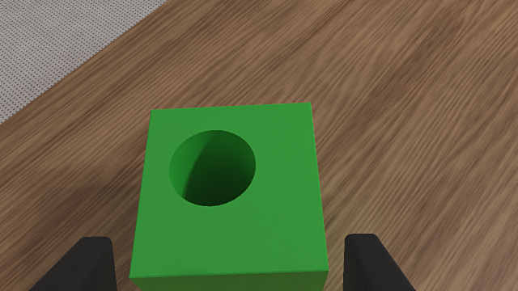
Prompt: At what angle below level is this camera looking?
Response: 58 degrees

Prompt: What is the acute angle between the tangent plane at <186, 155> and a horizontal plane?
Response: 90 degrees

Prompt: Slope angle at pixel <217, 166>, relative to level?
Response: 90 degrees

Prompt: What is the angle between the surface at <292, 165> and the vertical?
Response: 90 degrees

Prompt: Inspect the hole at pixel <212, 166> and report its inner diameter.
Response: 3.7 centimeters

